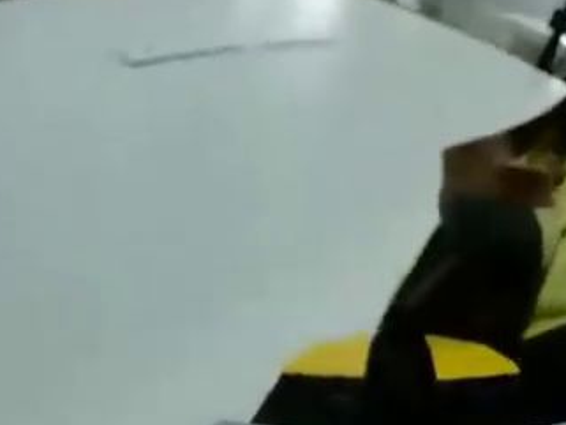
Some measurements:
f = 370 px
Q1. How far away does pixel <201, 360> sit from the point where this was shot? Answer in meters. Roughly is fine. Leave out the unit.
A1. 0.13

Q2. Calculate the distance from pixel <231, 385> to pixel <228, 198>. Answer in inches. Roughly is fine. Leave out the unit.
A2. 4

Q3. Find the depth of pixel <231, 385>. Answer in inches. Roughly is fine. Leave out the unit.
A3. 5

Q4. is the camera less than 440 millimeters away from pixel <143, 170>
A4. yes

